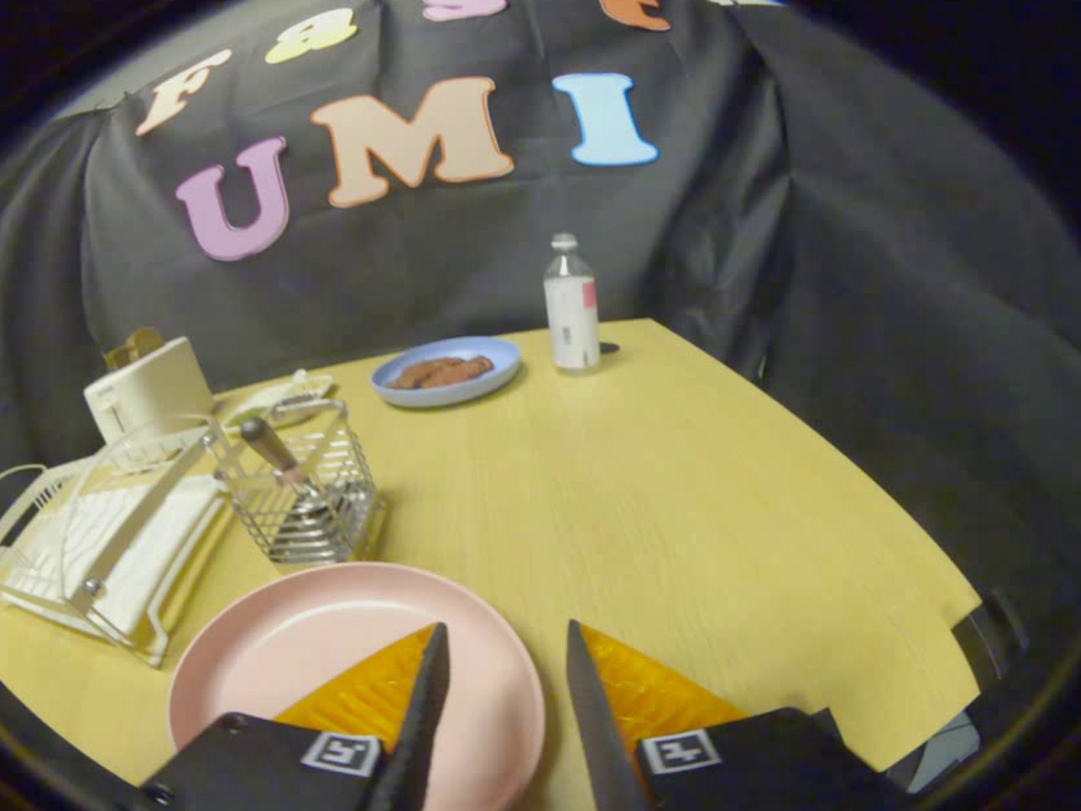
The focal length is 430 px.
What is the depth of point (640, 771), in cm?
6.1
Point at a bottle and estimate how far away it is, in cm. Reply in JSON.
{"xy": [569, 278], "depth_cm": 44.1}
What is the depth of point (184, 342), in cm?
53.4
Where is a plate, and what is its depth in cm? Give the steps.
Pixel: (500, 350)
Edges: (373, 387), (519, 357)
Apparent size = √((519 - 373)² + (387 - 357)²) = 149 px
True size ≈ 19.9 cm
Distance from the camera = focal length · true size / apparent size = 430 · 19.9 / 149 = 57.4 cm
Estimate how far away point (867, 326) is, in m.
0.550
